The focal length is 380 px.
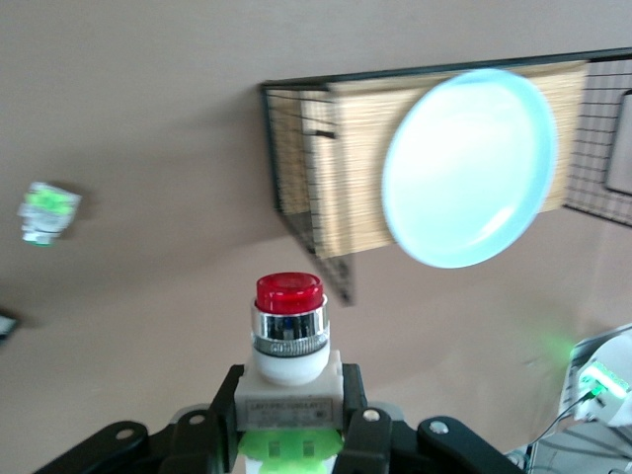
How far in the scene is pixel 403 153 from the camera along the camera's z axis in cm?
33.3

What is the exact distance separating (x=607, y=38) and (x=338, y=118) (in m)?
0.528

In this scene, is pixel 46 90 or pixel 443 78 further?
pixel 46 90

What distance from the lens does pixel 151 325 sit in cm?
50.3

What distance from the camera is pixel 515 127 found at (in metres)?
0.364

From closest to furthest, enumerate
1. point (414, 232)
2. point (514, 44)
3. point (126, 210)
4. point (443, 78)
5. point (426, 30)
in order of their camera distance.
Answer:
point (443, 78) < point (414, 232) < point (126, 210) < point (426, 30) < point (514, 44)

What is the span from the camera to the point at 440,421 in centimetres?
10.9

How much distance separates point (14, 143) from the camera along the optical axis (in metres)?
0.386

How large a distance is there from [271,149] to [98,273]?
0.840ft

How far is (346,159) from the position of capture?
0.323m

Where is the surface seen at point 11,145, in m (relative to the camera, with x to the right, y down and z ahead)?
(-0.313, -0.097, 0.386)

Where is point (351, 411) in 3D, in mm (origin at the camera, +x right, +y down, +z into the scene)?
(10, 55, 123)

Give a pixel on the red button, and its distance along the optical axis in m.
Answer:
[289, 336], 0.126 m

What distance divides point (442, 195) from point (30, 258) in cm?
45.4

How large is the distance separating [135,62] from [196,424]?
399mm

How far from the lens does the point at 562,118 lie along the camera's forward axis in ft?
1.256

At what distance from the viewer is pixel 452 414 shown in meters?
0.773

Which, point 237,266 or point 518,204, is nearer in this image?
point 518,204
